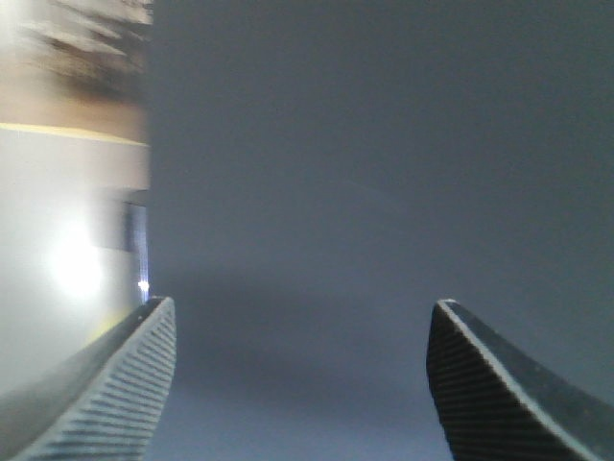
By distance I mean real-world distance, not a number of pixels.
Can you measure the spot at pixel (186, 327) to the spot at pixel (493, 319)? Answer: Approximately 24.3cm.
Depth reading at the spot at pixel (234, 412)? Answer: Approximately 42.4cm.
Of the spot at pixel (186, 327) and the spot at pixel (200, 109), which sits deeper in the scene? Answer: The spot at pixel (186, 327).
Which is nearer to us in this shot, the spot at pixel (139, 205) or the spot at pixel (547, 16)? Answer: The spot at pixel (547, 16).
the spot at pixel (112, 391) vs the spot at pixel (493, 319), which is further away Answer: The spot at pixel (493, 319).
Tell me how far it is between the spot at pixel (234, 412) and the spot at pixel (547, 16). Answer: Approximately 38.3cm.
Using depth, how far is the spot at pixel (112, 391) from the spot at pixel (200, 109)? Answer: Approximately 23.5cm.
